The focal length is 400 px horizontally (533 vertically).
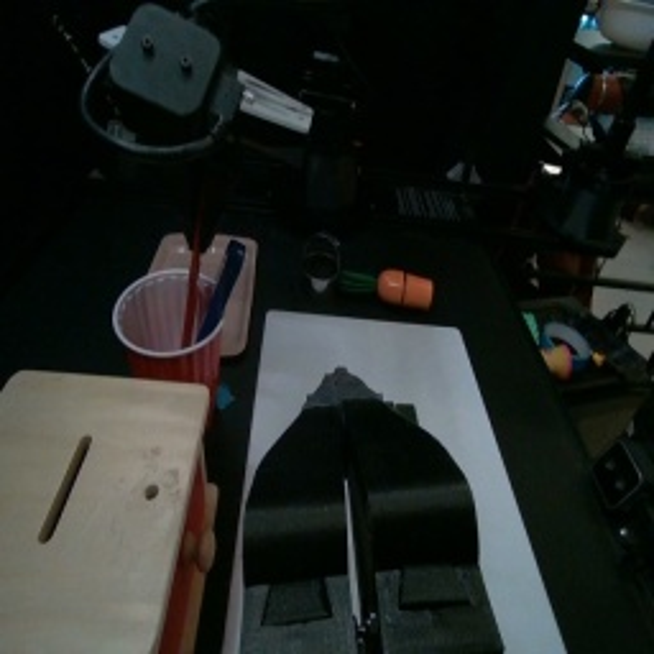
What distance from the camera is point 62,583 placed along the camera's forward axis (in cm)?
21.1

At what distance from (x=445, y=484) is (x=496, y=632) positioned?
20 millimetres

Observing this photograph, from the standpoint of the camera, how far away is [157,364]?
336 mm

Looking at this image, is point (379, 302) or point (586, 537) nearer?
point (586, 537)

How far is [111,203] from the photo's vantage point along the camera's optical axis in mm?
708

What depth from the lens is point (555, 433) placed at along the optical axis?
0.49 m

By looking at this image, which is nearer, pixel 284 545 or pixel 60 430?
pixel 284 545

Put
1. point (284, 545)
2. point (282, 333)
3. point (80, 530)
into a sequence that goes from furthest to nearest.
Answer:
point (282, 333) → point (80, 530) → point (284, 545)

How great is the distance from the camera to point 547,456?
1.518 feet

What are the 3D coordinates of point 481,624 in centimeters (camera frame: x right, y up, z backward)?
(2.6, -3.6, -6.5)

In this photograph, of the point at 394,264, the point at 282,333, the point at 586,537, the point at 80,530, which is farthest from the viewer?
the point at 394,264

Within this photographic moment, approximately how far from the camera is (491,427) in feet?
1.58

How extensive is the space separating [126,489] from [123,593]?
0.169ft

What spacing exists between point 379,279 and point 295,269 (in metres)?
0.14

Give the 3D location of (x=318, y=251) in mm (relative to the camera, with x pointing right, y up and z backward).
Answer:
(-15, 97, -620)

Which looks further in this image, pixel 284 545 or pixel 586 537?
pixel 586 537

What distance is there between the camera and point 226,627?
66mm

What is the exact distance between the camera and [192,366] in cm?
34.7

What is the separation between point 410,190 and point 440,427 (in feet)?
1.58

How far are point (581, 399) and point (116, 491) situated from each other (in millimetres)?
840

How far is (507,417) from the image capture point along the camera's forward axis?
0.49m

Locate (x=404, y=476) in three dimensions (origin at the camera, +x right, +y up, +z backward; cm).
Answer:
(1.7, -2.3, -8.4)

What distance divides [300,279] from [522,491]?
376 millimetres
